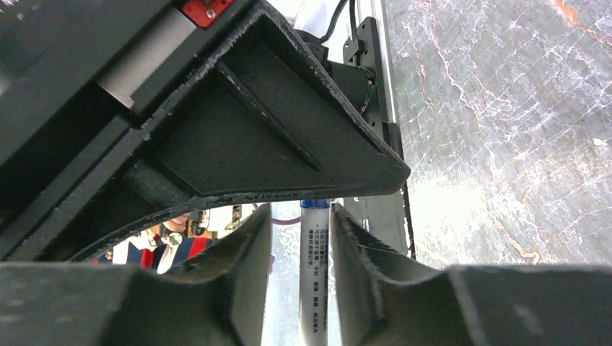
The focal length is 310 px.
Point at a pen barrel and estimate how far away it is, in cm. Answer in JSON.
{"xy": [314, 273], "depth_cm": 11.8}
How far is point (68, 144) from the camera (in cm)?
8.0
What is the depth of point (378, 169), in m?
0.119
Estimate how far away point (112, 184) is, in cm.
8.4
